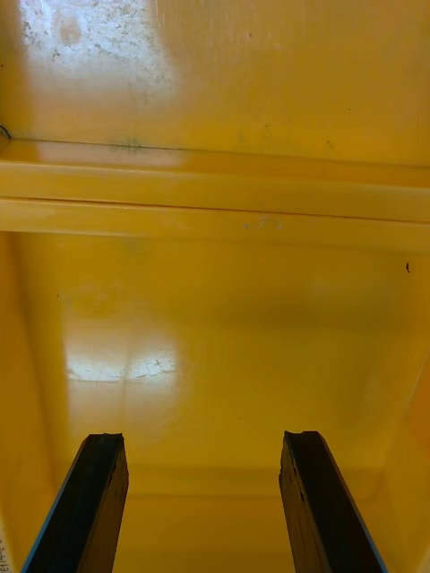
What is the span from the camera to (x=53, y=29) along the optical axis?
0.595 ft

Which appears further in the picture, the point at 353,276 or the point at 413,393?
the point at 413,393

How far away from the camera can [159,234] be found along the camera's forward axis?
16.0 cm

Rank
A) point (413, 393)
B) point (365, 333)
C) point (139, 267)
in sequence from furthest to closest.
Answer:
point (413, 393) → point (365, 333) → point (139, 267)

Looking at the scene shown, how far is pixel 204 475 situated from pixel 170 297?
183mm

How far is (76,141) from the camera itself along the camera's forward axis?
0.203 metres

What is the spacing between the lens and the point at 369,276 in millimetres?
241

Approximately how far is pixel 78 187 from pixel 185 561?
315 millimetres

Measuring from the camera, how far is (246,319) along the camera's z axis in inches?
9.92

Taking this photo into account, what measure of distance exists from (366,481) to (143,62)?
383mm

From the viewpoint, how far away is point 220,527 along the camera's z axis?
1.025 ft

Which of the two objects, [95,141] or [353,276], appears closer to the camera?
[95,141]

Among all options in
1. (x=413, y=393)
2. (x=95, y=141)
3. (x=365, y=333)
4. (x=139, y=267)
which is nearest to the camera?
(x=95, y=141)

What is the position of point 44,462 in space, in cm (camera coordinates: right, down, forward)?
(-13.7, 15.6, 29.4)

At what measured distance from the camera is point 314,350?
0.866ft

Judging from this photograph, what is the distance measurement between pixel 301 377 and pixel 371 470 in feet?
0.439

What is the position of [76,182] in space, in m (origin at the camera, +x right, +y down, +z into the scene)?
(-0.056, -0.041, 0.151)

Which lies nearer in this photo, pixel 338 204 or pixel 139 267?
pixel 338 204

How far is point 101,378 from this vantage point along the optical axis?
27.1cm

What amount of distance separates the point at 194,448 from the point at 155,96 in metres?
0.271

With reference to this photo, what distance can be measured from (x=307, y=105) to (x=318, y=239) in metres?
0.088

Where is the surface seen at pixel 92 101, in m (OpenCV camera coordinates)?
(-0.064, -0.099, 0.195)

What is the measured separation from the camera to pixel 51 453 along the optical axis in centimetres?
30.3
